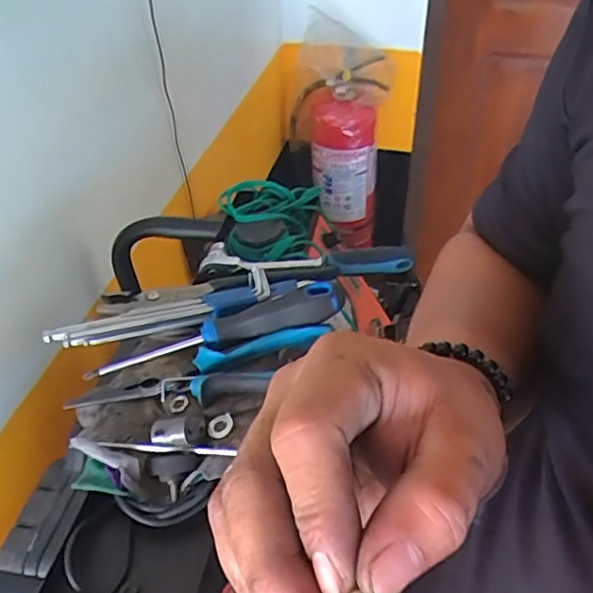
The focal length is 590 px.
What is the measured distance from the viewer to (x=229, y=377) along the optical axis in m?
0.414

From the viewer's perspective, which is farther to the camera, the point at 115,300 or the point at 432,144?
the point at 432,144

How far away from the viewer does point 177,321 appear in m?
0.460

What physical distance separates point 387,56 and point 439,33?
0.206 meters

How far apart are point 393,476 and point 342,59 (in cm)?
118.2

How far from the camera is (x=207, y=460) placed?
1.254 ft

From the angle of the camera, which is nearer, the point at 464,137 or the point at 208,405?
the point at 208,405

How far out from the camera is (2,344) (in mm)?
600

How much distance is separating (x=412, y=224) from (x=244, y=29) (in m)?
0.690

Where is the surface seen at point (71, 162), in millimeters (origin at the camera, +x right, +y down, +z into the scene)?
(-347, -206, 903)

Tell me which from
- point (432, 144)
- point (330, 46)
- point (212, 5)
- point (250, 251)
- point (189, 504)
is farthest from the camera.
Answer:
point (432, 144)

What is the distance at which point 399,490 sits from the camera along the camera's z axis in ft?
0.553

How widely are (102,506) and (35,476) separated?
354 mm

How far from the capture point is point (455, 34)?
126.2 cm

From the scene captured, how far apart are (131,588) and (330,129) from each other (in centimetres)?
103.4

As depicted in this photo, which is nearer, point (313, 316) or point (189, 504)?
point (189, 504)

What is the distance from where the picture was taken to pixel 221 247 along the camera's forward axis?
54.7cm

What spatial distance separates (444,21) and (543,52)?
21.4 centimetres

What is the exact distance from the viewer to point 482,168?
1.393 meters

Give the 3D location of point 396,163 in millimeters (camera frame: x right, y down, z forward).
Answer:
(240, -320, 1415)

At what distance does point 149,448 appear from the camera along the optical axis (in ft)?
1.291

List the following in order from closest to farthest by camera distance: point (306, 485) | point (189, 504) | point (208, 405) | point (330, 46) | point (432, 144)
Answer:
point (306, 485)
point (189, 504)
point (208, 405)
point (330, 46)
point (432, 144)

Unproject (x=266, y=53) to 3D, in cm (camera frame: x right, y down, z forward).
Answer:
(-5.9, -48.3, 116.5)
